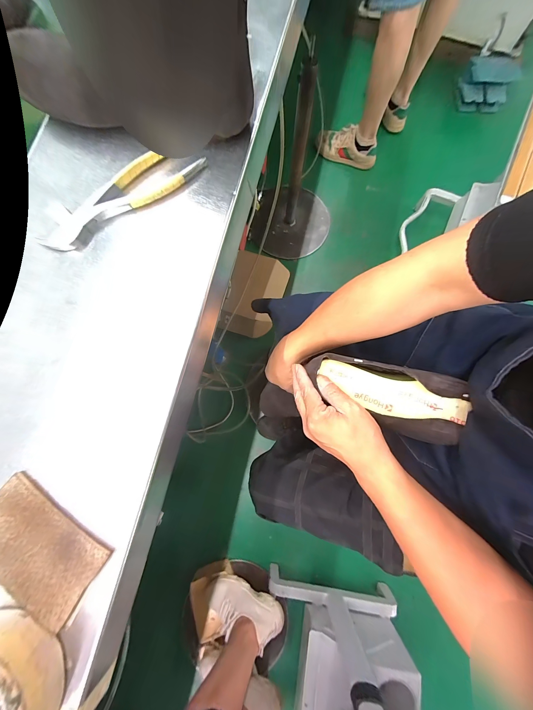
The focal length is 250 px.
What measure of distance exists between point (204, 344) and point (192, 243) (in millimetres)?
174

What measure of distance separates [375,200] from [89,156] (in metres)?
1.180

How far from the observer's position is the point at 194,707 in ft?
1.515

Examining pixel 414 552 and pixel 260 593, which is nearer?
pixel 414 552

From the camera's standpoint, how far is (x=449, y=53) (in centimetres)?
114.5

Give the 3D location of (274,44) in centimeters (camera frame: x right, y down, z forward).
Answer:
(3.1, -117.0, 94.1)

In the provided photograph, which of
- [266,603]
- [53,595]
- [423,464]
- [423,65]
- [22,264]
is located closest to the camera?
[53,595]

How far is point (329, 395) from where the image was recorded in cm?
31.2

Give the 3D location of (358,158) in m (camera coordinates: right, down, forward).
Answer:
(0.398, -0.856, 1.085)

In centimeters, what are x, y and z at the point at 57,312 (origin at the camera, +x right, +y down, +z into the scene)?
(-21.6, -4.4, 25.8)

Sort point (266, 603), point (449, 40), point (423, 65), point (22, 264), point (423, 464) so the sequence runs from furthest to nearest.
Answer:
point (449, 40), point (423, 65), point (266, 603), point (423, 464), point (22, 264)

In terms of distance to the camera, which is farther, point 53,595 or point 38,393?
point 38,393

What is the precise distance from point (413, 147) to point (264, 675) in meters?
2.091

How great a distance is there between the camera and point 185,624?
88.9 centimetres

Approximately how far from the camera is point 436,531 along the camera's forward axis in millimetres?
258

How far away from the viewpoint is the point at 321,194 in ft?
3.640

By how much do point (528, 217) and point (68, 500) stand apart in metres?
0.459

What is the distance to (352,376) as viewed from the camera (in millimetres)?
342

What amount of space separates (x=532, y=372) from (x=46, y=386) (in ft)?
1.531

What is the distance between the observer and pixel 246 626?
650mm

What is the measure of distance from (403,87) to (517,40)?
0.615 m

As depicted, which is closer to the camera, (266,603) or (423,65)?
(266,603)

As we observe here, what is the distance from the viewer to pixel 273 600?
0.716 meters
